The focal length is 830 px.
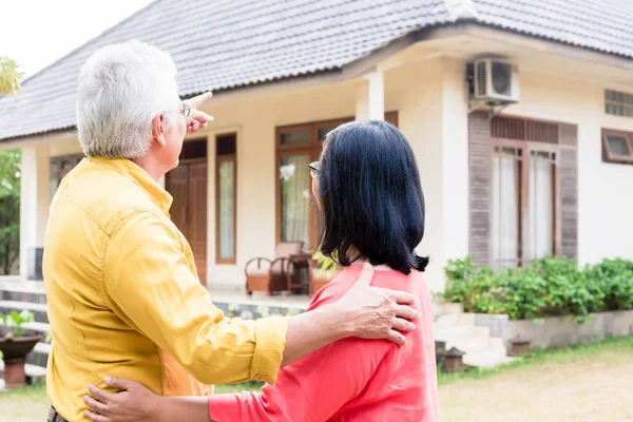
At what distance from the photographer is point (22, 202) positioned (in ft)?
46.5

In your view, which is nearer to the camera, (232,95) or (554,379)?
(554,379)

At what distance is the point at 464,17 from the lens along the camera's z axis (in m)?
7.64

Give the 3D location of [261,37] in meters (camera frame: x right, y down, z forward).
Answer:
(-0.72, -2.27, 10.81)

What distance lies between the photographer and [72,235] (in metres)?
1.72

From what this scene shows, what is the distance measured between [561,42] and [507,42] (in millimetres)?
782

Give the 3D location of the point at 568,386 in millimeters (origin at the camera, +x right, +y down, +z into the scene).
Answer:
(2124, 1483, 6984)

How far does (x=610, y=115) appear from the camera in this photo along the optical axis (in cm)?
1102

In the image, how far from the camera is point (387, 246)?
5.68 ft

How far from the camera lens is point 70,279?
5.69 ft

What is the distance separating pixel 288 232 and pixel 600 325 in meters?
4.04

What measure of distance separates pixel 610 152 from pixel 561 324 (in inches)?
121

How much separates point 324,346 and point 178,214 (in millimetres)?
11170

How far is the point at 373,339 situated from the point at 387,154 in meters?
0.39

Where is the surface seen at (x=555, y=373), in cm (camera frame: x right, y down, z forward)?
(217, 148, 752)

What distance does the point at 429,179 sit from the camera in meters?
9.08

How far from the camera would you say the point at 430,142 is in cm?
904

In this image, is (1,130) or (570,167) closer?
(570,167)

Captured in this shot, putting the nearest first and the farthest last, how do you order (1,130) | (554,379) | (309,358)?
(309,358) < (554,379) < (1,130)

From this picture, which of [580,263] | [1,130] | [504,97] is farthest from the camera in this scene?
[1,130]

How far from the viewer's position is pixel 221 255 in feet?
38.9

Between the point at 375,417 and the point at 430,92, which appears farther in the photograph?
the point at 430,92

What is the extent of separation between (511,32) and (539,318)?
3001mm
